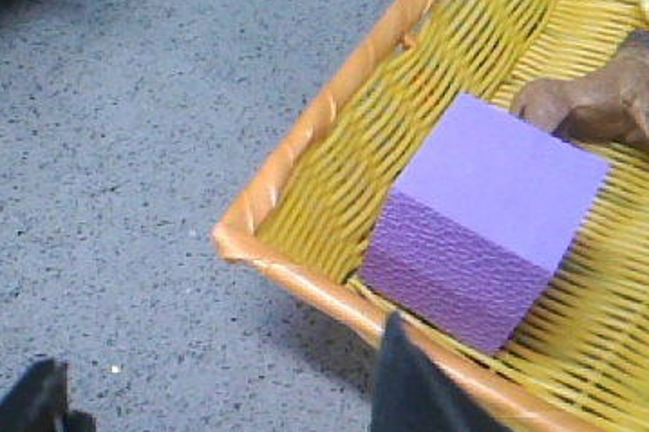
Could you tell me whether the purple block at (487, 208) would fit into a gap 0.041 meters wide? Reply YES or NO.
NO

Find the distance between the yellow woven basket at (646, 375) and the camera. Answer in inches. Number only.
13.3

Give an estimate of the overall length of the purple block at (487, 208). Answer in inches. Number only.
3.2

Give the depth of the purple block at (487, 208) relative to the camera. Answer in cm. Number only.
30.6

